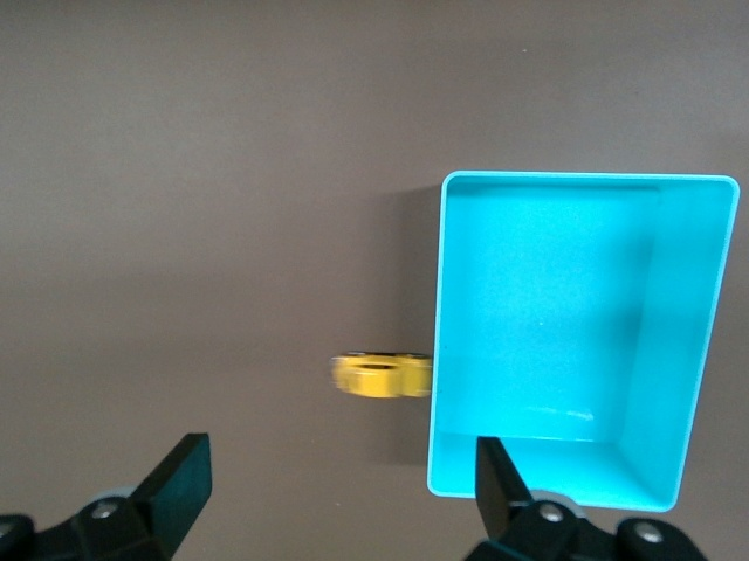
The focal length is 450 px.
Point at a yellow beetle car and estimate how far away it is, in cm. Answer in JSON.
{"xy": [370, 374], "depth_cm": 50.3}
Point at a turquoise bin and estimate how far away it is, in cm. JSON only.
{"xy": [578, 279], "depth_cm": 49.0}
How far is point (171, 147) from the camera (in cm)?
50.1
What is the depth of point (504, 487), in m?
0.116
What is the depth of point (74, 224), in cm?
53.1
